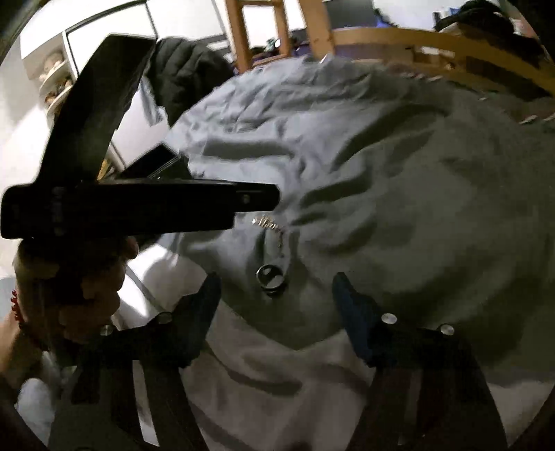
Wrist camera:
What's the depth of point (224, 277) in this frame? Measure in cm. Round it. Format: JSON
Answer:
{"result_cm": 16}
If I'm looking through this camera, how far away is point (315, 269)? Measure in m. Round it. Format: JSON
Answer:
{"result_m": 0.15}
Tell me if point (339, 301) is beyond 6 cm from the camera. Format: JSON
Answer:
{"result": true}
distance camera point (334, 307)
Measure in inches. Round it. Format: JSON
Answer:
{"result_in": 5}
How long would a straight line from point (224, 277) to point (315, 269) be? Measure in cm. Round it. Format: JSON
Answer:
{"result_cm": 7}
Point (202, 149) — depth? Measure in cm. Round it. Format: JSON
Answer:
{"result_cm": 35}
